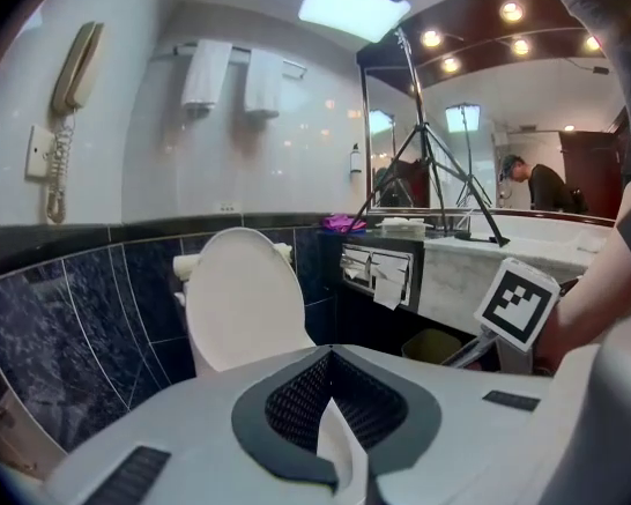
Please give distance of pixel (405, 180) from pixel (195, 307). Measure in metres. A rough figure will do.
Estimated: 1.23 m.

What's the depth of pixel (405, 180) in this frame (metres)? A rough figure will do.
Approximately 1.00 m.

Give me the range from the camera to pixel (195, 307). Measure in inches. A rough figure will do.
Estimated at 17 in.

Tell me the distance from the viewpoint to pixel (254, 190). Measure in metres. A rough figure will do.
It's about 0.68 m away.

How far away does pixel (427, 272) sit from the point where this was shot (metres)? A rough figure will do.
Estimated at 0.42 m.

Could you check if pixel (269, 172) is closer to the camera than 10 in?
Nope

